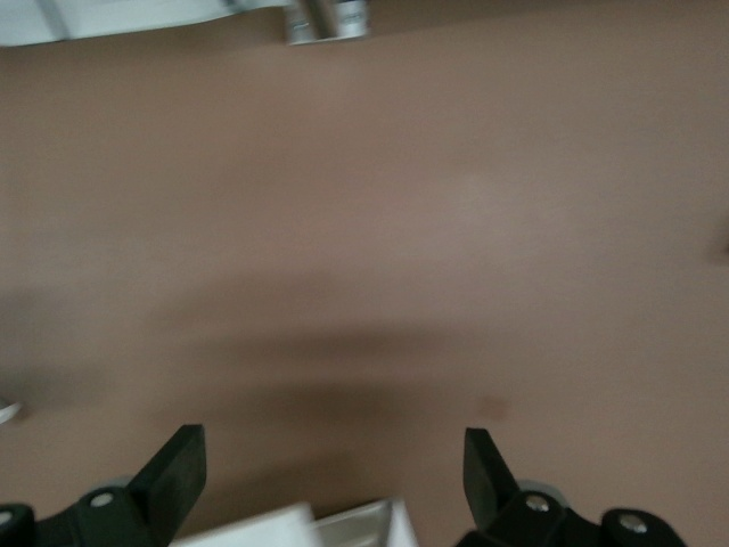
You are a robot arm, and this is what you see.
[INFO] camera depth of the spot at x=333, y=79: 49.5 centimetres
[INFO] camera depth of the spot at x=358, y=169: 49.1 centimetres
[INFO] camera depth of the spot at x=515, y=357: 47.0 centimetres
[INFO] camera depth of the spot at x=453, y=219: 47.8 centimetres
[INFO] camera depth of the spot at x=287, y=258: 50.2 centimetres
